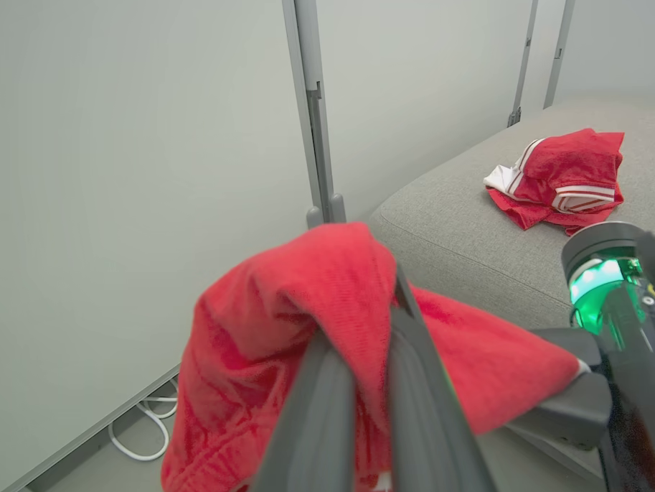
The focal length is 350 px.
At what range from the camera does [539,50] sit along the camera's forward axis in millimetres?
1250

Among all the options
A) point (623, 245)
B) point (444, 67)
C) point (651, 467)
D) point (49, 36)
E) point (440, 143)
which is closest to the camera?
point (651, 467)

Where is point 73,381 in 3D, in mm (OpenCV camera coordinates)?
(-391, 209, 589)

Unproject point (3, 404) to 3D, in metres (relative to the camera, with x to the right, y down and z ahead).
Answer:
(-0.451, 0.220, 0.530)

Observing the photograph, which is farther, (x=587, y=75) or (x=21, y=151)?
(x=587, y=75)

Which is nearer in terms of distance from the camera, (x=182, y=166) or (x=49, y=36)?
(x=49, y=36)

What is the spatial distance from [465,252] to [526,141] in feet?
1.337

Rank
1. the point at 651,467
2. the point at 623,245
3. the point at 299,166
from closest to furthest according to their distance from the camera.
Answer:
the point at 651,467, the point at 623,245, the point at 299,166

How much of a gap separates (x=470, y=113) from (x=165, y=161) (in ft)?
3.353

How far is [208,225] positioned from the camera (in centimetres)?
65.4

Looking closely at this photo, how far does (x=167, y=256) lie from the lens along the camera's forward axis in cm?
62.4

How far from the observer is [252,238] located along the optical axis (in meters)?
0.733

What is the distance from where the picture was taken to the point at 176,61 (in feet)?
1.719

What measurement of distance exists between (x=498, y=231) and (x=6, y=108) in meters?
0.615

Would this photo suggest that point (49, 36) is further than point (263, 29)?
No

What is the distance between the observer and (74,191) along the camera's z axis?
50.0 cm

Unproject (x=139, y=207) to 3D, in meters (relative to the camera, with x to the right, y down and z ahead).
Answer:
(-0.280, -0.059, 0.565)

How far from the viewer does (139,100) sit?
511mm

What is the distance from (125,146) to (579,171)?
604mm

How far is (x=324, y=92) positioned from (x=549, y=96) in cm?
109.9

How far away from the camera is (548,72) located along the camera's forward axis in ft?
4.135

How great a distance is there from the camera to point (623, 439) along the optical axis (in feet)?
0.316

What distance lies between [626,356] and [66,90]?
1.931ft
